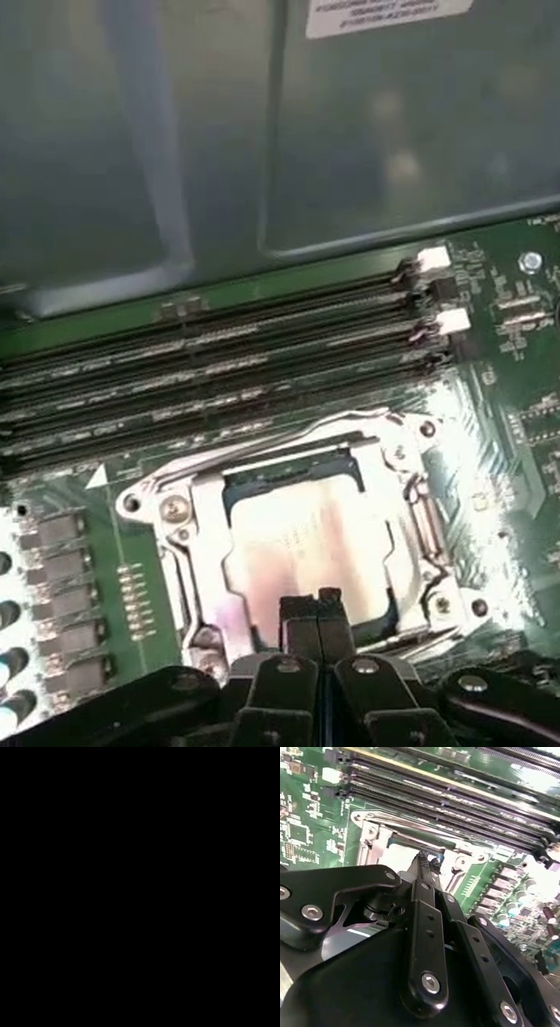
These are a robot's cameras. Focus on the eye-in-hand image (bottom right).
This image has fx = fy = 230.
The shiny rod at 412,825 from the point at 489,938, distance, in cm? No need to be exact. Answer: ~9 centimeters
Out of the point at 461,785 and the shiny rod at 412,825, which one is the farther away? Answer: The shiny rod at 412,825
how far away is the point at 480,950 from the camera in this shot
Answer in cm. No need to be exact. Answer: ~9 centimeters
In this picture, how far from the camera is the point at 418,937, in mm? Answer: ~77 millimeters
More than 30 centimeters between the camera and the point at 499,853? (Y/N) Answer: N
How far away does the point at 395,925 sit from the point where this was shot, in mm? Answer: ~102 millimeters
